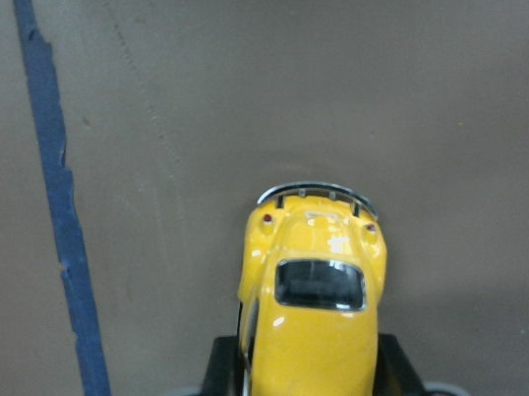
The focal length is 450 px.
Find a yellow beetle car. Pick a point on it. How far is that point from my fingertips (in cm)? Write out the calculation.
Where the fingertips would meet: at (305, 365), depth ~ 16.0 cm
Yellow beetle car: at (315, 249), depth ~ 13.9 cm
Forward = object depth - fingertip depth = 13.9 - 16.0 = -2.1 cm
Right of the fingertips ~ 0.2 cm
Down from the fingertips ~ -4.3 cm
Straight-line distance = sqrt(forward**2 + right**2 + down**2) = sqrt((-2.1)**2 + 0.2**2 + (-4.3)**2) = 4.8 cm
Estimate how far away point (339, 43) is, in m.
0.159
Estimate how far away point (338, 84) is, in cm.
16.1
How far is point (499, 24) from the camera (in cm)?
15.9
